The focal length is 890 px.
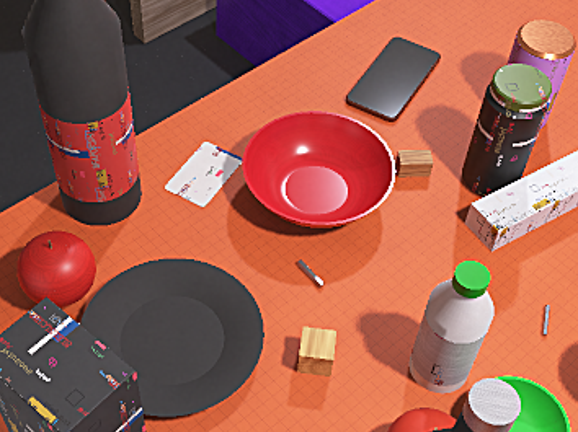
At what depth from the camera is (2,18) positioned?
256.8cm

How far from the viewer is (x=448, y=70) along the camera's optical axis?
114.7 centimetres

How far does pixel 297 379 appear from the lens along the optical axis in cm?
85.5

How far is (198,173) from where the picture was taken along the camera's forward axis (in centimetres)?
101.5

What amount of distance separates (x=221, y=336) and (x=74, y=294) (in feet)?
0.49

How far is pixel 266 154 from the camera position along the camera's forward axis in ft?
3.31

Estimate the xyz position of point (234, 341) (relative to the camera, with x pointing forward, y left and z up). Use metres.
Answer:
(0.868, 0.054, -0.123)

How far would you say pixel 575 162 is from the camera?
1.01 m

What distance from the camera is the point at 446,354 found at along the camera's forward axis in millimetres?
799

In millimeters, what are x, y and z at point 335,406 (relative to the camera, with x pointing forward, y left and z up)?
(838, -44, -181)

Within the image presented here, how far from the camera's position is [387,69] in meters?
1.13

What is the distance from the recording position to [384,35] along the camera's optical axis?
3.889 ft

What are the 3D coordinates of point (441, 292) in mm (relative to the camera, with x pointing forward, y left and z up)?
(775, -132, -67)
